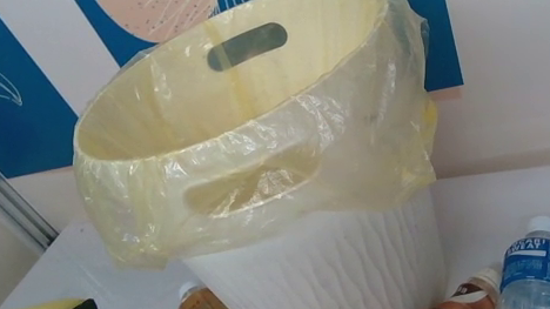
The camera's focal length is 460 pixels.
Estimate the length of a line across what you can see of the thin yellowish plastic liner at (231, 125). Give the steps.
Physical size: about 24.2 cm
Opposite edges: (74, 167), (424, 74)
Size in pixels = sqrt((424 - 74)^2 + (167 - 74)^2) = 362 px
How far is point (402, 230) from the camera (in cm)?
36.4
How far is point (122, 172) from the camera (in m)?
0.276
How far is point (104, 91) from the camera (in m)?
0.404
